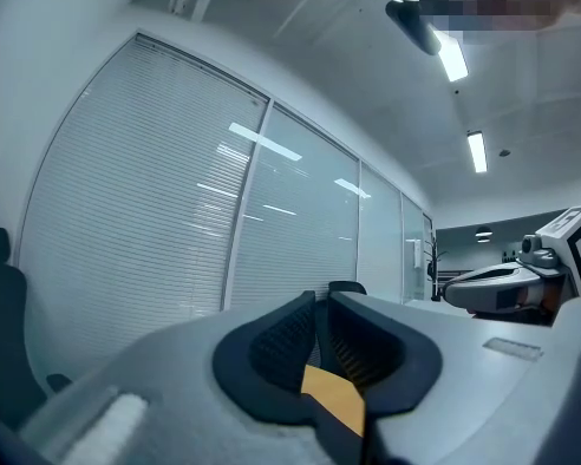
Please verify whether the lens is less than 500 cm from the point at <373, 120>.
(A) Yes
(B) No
(A) Yes
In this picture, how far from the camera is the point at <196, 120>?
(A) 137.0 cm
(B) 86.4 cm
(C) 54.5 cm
(B) 86.4 cm
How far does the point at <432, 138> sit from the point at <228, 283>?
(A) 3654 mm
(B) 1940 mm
(A) 3654 mm
